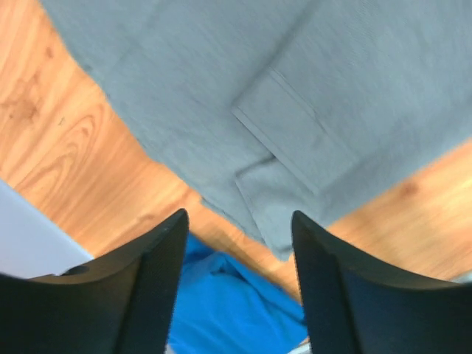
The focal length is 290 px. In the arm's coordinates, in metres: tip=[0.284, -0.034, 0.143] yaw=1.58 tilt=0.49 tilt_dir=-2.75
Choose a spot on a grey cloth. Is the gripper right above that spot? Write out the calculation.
Grey cloth: at (284, 106)
Where the gripper would land: (267, 147)
Error right in the image: about 0.012 m
Error up in the image: about 0.036 m
Image right, in the arm's axes = (cos(yaw), sin(yaw)) = (cos(1.58), sin(1.58)) = (-0.009, 1.000)
Image up, in the arm's axes = (-sin(yaw), cos(yaw)) = (-1.000, -0.009)
Move = error right * image right + error up * image up = 0.012 * (-0.009, 1.000) + 0.036 * (-1.000, -0.009) = (-0.036, 0.012) m
New position = tip + move = (0.284, -0.034) + (-0.036, 0.012) = (0.248, -0.022) m
Length of the move = sqrt((-0.036)^2 + 0.012^2) = 0.038 m
Lined up (within 0.02 m)? 0.038 >= 0.02, so no
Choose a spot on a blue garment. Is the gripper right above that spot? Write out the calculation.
Blue garment: at (230, 311)
Where the gripper would land: (267, 147)
Error right in the image: about -0.031 m
Error up in the image: about -0.178 m
Image right, in the arm's axes = (cos(yaw), sin(yaw)) = (cos(1.58), sin(1.58)) = (-0.009, 1.000)
Image up, in the arm's axes = (-sin(yaw), cos(yaw)) = (-1.000, -0.009)
Move = error right * image right + error up * image up = -0.031 * (-0.009, 1.000) + (-0.178) * (-1.000, -0.009) = (0.178, -0.029) m
New position = tip + move = (0.284, -0.034) + (0.178, -0.029) = (0.462, -0.063) m
Length of the move = sqrt(0.178^2 + (-0.029)^2) = 0.180 m
Lined up (within 0.02 m)? 0.180 >= 0.02, so no
